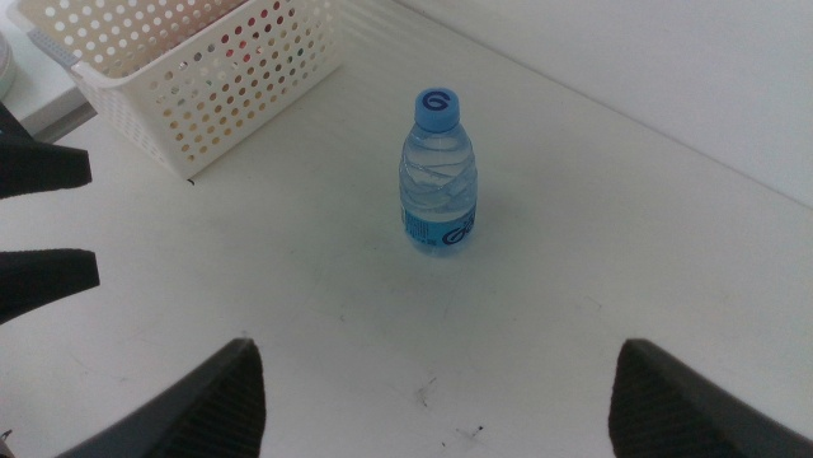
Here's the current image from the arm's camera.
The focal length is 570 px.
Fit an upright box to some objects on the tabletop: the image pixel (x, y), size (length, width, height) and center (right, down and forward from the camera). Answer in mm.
- blue plastic water bottle: [437, 169]; [61, 36, 172]; [27, -32, 469] mm

